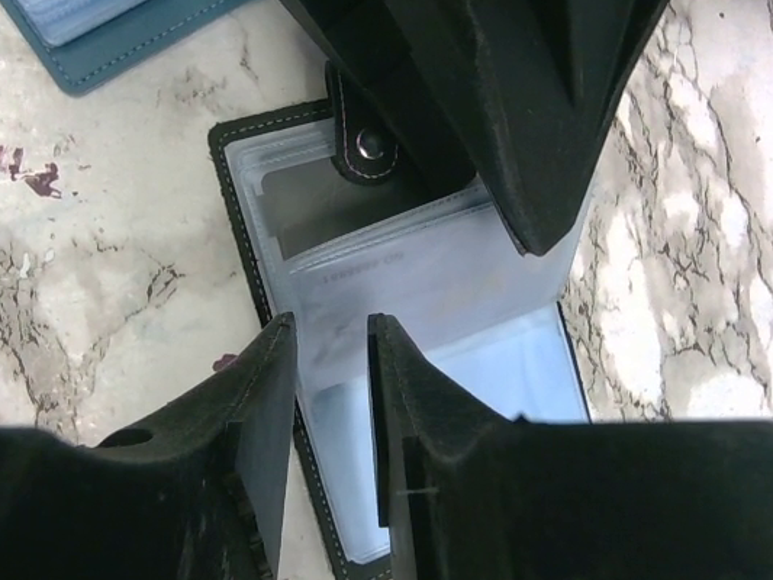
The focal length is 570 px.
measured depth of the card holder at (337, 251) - 0.145 meters.
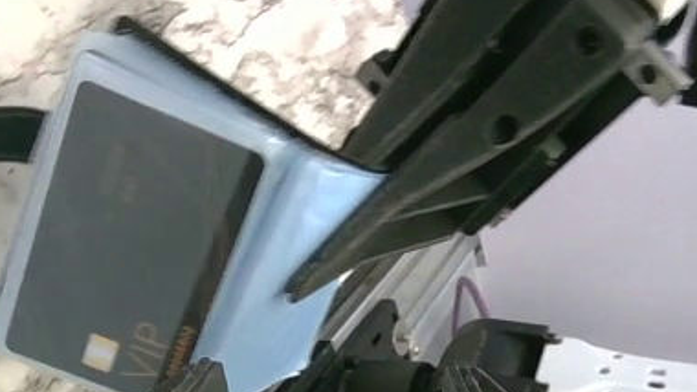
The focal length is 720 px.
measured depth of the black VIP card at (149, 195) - 0.201 meters.
